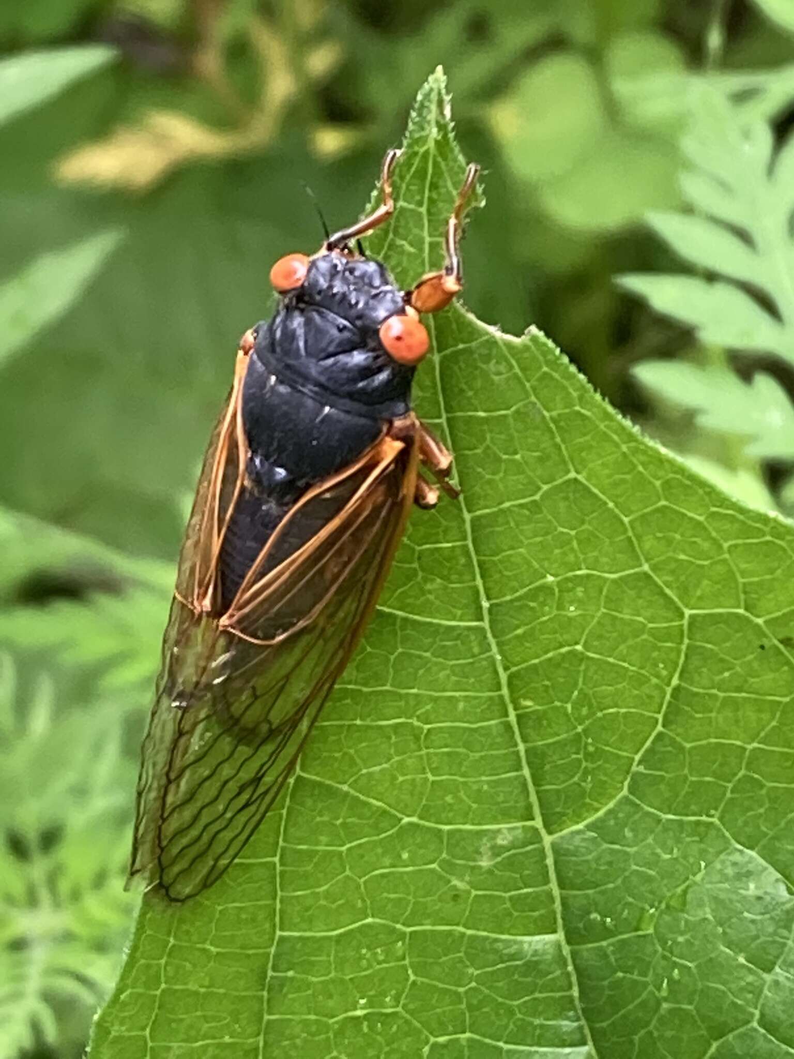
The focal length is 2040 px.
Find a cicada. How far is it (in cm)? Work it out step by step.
Pixel: (289, 542)
Opposite edges: (172, 897), (395, 150)
Size in the image = √((395 − 172)² + (897 − 150)²) = 780 px
Actual size ≈ 4.4 cm
Depth = focal length × actual size ÷ size in the image = 2040 × 4.4 ÷ 780 = 11.5 cm
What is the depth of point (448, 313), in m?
0.099
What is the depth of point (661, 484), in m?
0.095
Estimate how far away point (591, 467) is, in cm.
9.5
